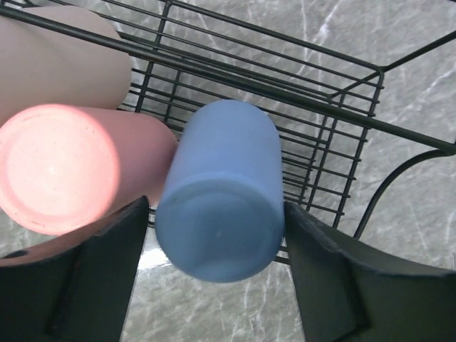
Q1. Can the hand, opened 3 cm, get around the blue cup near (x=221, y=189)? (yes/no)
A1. No.

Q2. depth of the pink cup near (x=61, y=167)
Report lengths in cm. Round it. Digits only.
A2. 12

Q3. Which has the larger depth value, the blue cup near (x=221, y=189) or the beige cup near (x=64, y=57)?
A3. beige cup

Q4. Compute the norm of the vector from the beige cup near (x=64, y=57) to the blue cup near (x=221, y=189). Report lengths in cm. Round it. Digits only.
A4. 12

